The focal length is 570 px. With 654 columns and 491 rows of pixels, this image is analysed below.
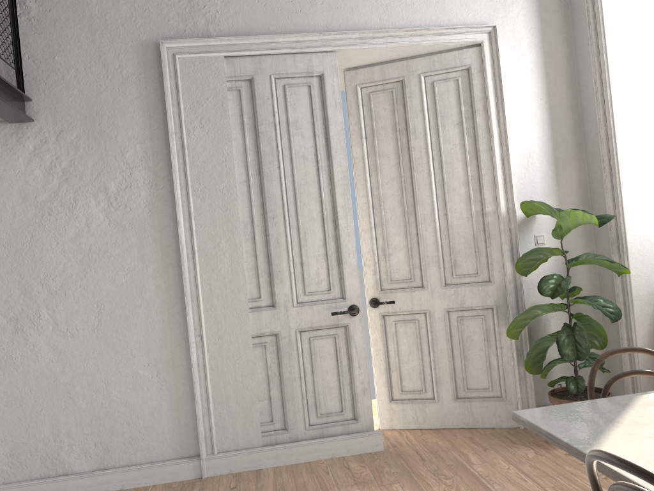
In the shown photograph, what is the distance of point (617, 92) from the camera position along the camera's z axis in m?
3.87

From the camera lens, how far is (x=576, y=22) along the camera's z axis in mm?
4169

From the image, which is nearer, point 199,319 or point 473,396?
point 199,319

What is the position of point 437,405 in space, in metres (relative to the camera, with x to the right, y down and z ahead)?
(0.83, 1.17, 4.28)

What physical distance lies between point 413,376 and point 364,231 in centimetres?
118

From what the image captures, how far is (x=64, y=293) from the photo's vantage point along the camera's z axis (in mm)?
3705

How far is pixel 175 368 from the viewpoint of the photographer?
3.79 m

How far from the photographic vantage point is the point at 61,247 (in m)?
3.71

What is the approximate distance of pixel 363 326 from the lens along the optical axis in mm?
3991

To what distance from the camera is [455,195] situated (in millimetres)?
4233

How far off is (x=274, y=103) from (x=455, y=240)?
5.43ft

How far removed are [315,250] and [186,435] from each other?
1.52 meters

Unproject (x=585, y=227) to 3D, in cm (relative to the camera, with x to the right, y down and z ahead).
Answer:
(192, -17, 421)

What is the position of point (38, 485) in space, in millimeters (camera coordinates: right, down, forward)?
(-1850, 1508, 3634)

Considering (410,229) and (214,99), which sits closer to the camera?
(214,99)

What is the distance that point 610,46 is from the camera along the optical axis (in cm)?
387

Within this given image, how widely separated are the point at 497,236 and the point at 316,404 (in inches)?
69.9

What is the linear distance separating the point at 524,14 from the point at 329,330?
2.72m

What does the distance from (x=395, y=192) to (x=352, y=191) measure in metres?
40.6

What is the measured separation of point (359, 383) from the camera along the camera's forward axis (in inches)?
157

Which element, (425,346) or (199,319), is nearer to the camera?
(199,319)
